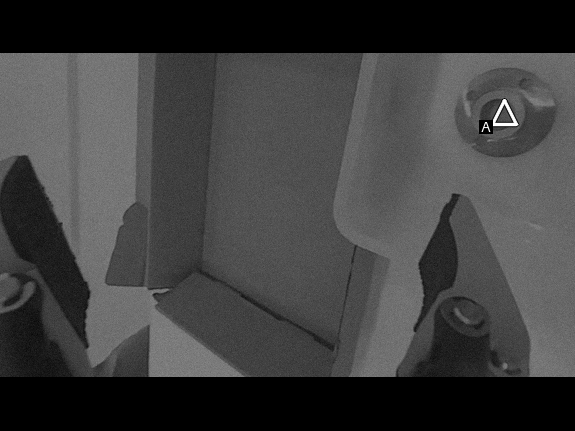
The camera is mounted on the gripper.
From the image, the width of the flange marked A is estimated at 5 centimetres.
